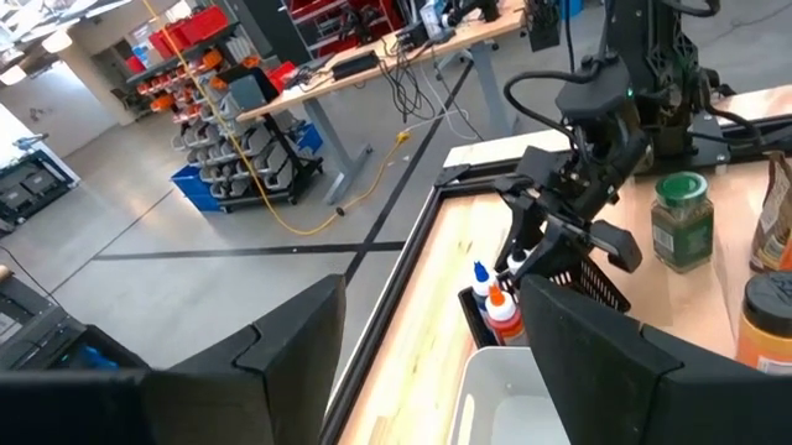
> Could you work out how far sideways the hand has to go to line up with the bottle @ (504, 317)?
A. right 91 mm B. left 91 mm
A. right 91 mm
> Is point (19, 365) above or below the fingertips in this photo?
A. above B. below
B. below
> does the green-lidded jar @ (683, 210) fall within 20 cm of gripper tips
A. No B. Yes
A. No
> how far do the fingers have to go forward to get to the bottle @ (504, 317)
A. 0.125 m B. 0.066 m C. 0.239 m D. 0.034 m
C. 0.239 m
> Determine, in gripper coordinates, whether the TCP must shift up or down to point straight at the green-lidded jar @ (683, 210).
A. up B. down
B. down
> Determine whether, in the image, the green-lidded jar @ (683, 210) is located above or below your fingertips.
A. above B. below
A. above
